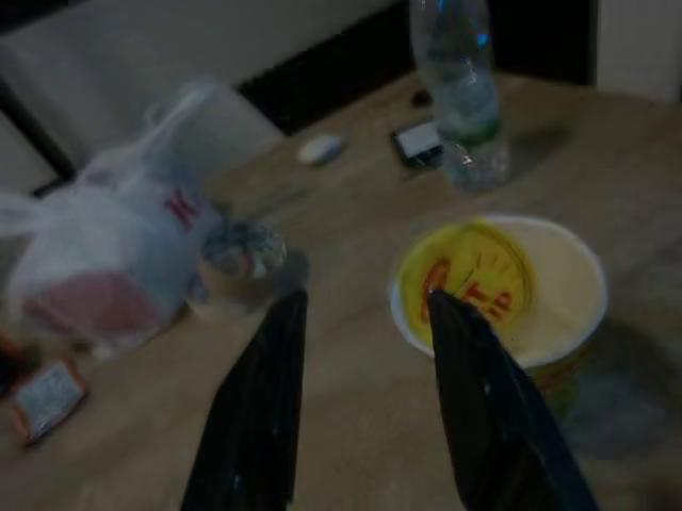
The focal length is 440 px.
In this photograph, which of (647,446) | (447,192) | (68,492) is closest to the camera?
(647,446)

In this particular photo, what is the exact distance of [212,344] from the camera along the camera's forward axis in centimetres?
39.6

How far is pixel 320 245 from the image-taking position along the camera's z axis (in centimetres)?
45.1

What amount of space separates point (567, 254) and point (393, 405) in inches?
5.89

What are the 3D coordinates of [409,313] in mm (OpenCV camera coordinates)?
(31, 28, 209)

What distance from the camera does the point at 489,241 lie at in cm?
22.6

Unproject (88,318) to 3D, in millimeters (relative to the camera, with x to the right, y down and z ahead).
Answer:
(-244, 62, 411)

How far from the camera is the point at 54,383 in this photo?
1.381 feet

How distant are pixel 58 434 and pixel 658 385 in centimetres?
45.7

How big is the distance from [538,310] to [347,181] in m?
0.356

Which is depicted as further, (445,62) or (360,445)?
(445,62)

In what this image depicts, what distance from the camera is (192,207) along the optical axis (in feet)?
1.534

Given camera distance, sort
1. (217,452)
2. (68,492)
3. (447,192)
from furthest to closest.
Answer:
(447,192) → (68,492) → (217,452)

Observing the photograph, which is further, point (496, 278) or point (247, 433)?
point (496, 278)

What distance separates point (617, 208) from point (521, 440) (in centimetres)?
34.7

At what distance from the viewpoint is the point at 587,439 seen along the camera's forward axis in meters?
0.231

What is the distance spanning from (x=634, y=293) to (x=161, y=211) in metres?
0.409

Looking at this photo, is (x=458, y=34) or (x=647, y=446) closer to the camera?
(x=647, y=446)

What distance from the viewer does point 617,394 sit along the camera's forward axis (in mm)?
242

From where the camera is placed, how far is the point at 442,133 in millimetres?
396

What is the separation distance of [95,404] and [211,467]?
40.4 cm

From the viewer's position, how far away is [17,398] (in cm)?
42.1

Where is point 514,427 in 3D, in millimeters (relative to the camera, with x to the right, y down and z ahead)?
(26, 27, 67)
